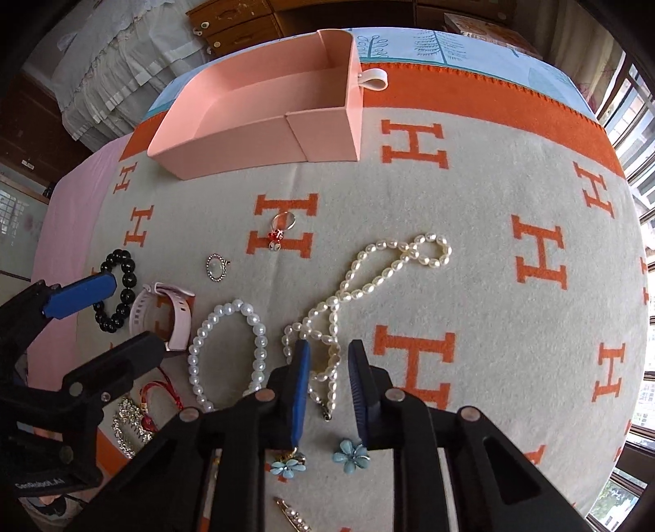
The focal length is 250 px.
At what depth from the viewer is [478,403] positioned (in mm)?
112

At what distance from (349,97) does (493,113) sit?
13.4cm

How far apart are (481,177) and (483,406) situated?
14.4 centimetres

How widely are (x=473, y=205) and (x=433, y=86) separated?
12.5 cm

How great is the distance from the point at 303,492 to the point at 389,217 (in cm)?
18.8

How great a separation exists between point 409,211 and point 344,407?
121 mm

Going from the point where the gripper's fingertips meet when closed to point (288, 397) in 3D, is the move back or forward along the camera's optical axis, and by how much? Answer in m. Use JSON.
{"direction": "back", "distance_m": 0.051}

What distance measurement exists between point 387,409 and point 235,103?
0.925ft

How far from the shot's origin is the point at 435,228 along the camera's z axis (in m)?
0.14

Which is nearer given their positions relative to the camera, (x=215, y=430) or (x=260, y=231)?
(x=215, y=430)

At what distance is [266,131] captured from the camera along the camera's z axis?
132 millimetres

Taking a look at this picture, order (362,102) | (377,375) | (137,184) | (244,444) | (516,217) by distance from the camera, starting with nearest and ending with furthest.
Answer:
(244,444), (377,375), (516,217), (362,102), (137,184)

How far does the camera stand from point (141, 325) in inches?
6.67

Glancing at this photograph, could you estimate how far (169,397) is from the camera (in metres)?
0.16

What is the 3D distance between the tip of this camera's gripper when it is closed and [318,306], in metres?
0.03

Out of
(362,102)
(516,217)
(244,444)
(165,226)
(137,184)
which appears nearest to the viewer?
(244,444)

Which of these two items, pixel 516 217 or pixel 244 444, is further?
pixel 516 217

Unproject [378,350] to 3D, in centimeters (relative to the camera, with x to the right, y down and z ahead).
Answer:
(2.7, 3.7, 13.1)

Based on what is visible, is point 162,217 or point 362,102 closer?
point 362,102

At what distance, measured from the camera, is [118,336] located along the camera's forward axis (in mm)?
182

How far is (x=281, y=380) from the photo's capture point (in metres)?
0.09

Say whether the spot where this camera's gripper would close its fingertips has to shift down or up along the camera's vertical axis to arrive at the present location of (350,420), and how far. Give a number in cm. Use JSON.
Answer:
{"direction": "down", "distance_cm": 4.3}

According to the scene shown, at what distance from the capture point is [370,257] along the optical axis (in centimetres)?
14.2

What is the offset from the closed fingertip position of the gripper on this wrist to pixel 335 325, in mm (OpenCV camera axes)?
(3, -12, 8)

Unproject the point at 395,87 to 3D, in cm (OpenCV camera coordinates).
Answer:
(5.7, -16.6, 16.1)

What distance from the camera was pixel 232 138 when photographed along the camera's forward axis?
0.14m

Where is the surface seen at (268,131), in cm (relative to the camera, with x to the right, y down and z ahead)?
(-3.7, -9.2, 13.1)
